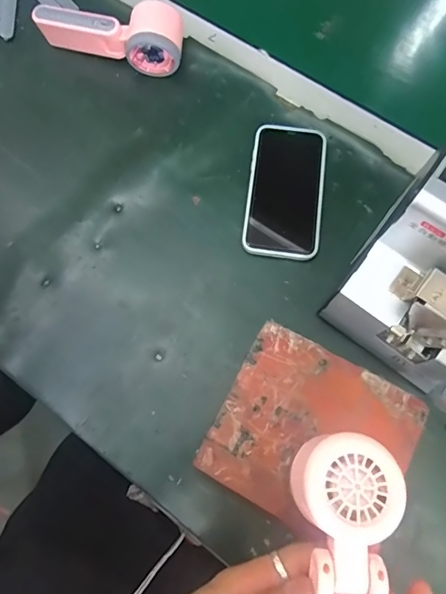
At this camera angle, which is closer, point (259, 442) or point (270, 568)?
point (270, 568)

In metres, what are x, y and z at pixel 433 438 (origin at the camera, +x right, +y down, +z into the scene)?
(0.182, 0.122, 0.381)

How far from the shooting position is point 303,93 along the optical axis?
479 mm

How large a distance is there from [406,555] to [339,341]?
0.575 ft

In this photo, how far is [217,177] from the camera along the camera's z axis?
45.1 centimetres

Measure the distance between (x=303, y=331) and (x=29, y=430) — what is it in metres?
0.90

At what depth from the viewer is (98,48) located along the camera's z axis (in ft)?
1.54

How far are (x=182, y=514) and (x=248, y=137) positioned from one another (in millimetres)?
368

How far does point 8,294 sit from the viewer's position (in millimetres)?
409

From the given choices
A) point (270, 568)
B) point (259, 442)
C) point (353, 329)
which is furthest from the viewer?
point (353, 329)

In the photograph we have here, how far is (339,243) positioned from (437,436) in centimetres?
19.0

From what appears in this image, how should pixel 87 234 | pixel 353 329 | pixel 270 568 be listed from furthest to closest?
1. pixel 87 234
2. pixel 353 329
3. pixel 270 568

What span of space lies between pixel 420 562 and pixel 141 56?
547 mm

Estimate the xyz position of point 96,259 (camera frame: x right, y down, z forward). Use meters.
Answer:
(-0.127, -0.038, 0.426)

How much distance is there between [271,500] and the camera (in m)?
0.32

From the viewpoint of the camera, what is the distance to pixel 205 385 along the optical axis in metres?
0.39

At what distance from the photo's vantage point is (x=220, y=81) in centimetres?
47.5

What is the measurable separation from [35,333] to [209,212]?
20.5cm

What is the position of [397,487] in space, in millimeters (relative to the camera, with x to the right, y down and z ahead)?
(99, 108, 252)

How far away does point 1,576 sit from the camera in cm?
46.8

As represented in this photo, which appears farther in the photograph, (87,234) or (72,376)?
(87,234)

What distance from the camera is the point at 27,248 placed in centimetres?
42.3
